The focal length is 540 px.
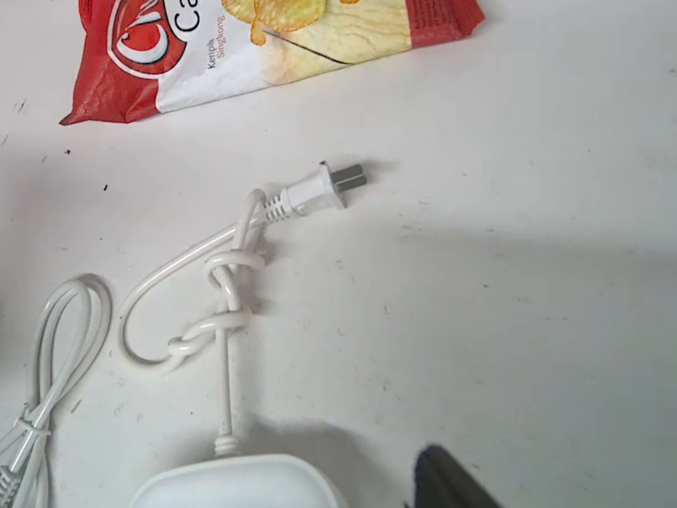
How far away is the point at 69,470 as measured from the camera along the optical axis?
11.06 inches

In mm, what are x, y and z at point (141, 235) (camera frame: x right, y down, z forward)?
(-128, -10, 335)

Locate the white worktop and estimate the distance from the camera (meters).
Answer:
(600, 275), 0.271 meters

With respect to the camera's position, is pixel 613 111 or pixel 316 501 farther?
pixel 613 111

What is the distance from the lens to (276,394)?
27.6 cm

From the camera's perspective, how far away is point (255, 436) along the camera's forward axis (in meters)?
0.27

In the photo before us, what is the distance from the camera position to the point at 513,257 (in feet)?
0.92

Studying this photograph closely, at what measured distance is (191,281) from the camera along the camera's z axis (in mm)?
313

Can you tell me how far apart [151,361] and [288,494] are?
11.3 centimetres

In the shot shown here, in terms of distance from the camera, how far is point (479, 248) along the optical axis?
286mm

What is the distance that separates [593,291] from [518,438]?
0.222ft

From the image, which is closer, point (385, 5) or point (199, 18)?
point (385, 5)

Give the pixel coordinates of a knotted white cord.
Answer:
(226, 326)

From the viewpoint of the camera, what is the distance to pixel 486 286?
0.28 metres

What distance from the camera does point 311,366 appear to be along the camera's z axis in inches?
10.97

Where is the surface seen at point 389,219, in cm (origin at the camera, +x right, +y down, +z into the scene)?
(2.4, -1.9, 30.3)

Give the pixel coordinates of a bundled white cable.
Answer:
[30, 430]

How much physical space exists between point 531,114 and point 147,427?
10.00 inches

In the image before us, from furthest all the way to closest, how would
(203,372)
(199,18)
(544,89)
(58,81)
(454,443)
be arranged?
(58,81) → (199,18) → (544,89) → (203,372) → (454,443)

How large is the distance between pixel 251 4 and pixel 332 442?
251 millimetres
